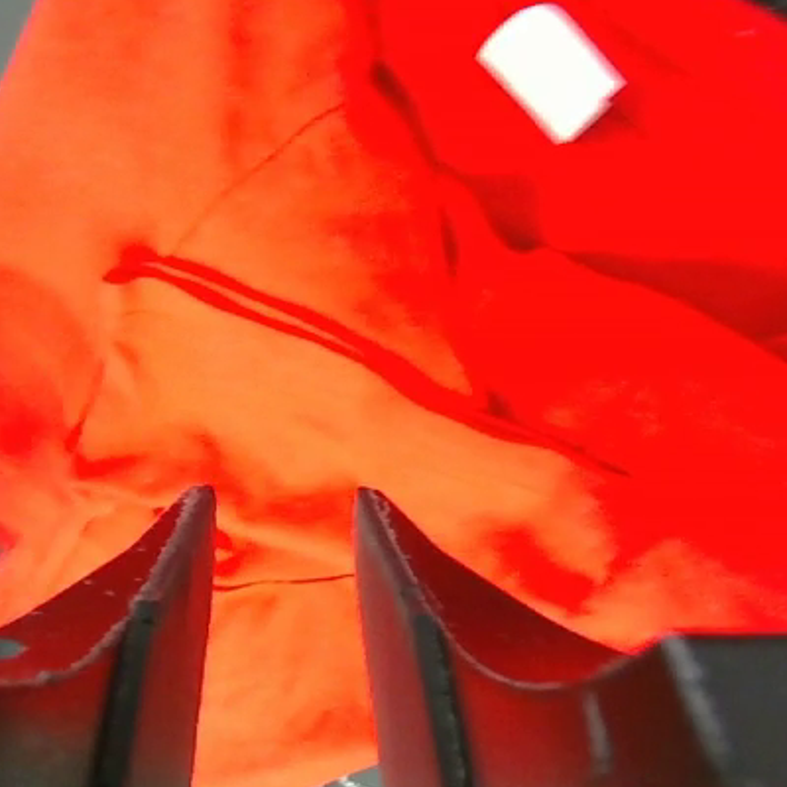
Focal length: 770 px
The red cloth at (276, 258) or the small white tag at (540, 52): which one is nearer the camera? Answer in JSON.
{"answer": "small white tag"}
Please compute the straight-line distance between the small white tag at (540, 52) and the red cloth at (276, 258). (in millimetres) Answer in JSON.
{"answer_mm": 81}
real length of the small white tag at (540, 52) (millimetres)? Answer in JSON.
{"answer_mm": 27}
